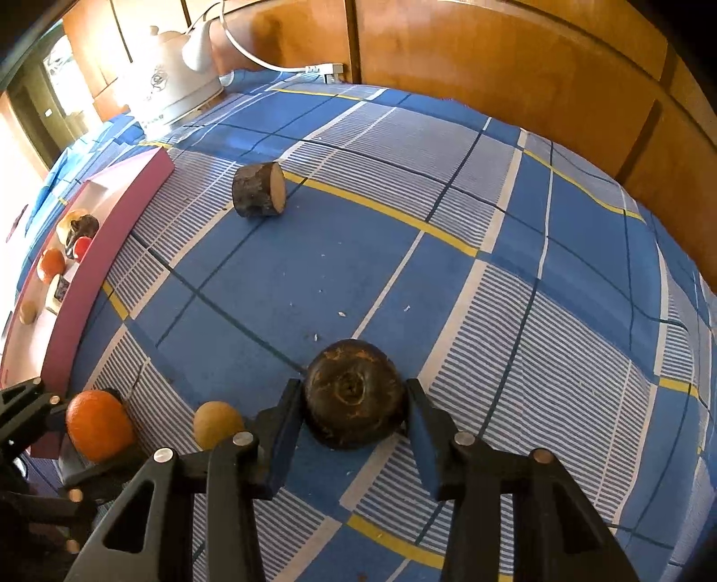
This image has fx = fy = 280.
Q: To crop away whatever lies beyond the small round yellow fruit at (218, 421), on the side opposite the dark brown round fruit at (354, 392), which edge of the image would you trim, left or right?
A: left
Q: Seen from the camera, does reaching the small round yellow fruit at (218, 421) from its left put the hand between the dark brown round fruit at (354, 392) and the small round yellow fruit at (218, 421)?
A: no
